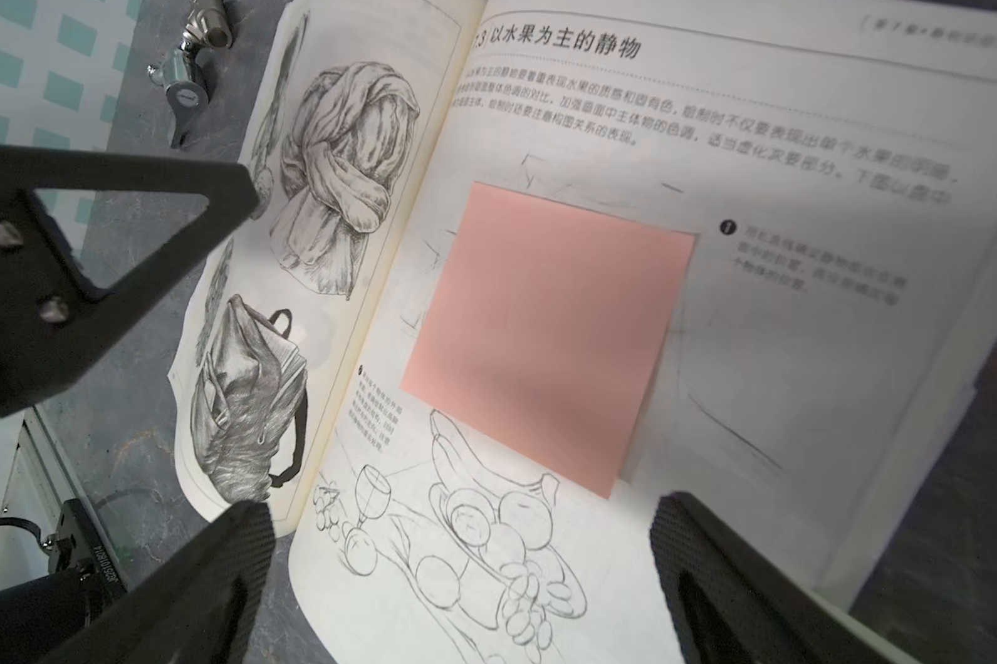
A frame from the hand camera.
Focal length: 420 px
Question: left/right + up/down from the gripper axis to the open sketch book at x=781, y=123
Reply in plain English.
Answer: The alignment correction needed for the open sketch book at x=781, y=123 in gripper coordinates is 9cm right and 7cm up.

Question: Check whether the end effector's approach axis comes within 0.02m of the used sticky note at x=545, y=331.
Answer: no

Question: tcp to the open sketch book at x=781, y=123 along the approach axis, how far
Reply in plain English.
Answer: The open sketch book at x=781, y=123 lies ahead of the gripper tips, along the gripper axis, by 7cm.

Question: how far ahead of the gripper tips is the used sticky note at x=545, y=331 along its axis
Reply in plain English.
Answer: The gripper's remaining advance to be level with the used sticky note at x=545, y=331 is 7cm.

